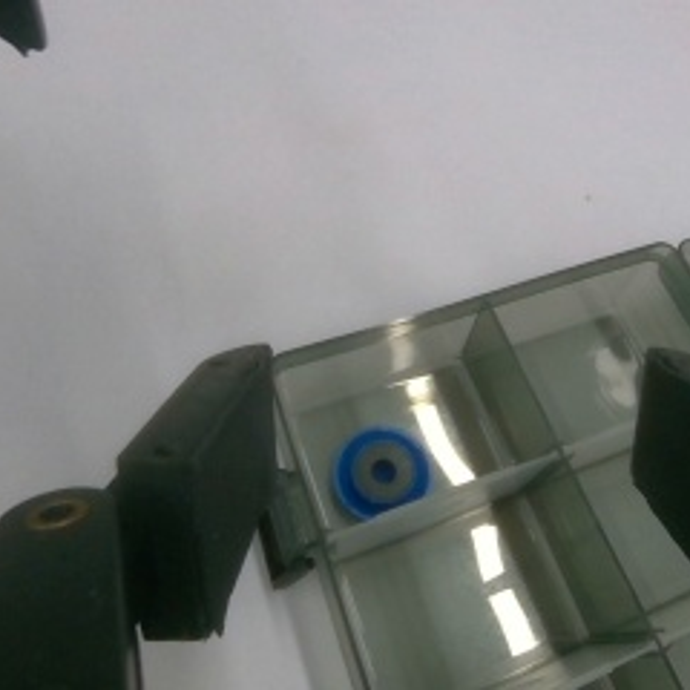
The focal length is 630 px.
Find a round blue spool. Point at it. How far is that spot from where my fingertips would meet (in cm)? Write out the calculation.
Where the fingertips would meet: pixel (448, 381), depth ≈ 11.2 cm
Round blue spool: pixel (380, 472), depth ≈ 18.9 cm
Ahead = object depth − fingertip depth = 18.9 − 11.2 = 7.7 cm
Right of the fingertips ≈ -1.4 cm
Down from the fingertips ≈ 3.2 cm
Distance = √(ahead² + right² + down²) = √(7.7² + (-1.4)² + 3.2²) = 8.5 cm
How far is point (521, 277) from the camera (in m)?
0.23
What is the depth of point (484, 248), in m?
0.24
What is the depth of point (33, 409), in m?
0.19
